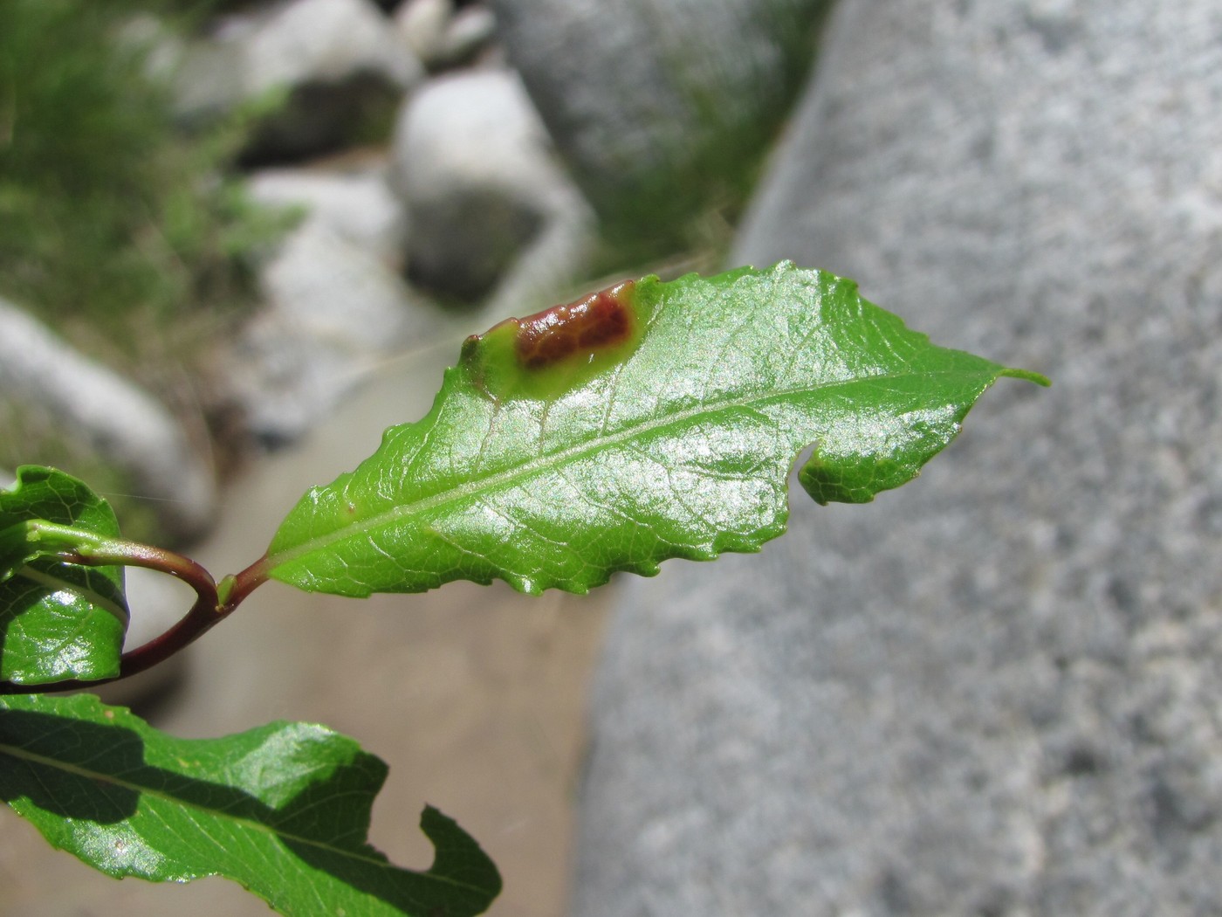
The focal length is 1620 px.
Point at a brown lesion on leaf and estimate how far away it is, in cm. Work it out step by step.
Pixel: (556, 346)
Edge pixels: (466, 378), (641, 314)
Apparent size = √((641 - 466)² + (378 - 314)²) = 186 px
Real size ≈ 1.5 cm
Distance from the camera = focal length · real size / apparent size = 1620 · 1.5 / 186 = 13.1 cm
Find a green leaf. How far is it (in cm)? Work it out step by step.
Pixel: (638, 434)
Edge pixels: (271, 544), (1041, 379)
Apparent size = √((1041 - 271)² + (544 - 379)²) = 787 px
Real size ≈ 6.2 cm
Distance from the camera = focal length · real size / apparent size = 1620 · 6.2 / 787 = 12.8 cm
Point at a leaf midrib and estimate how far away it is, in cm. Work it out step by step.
Pixel: (573, 456)
Edge pixels: (268, 560), (1001, 370)
Apparent size = √((1001 - 268)² + (560 - 370)²) = 757 px
Real size ≈ 6.0 cm
Distance from the camera = focal length · real size / apparent size = 1620 · 6.0 / 757 = 12.8 cm
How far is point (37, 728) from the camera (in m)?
0.12
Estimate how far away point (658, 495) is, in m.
0.12
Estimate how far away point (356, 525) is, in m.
0.13
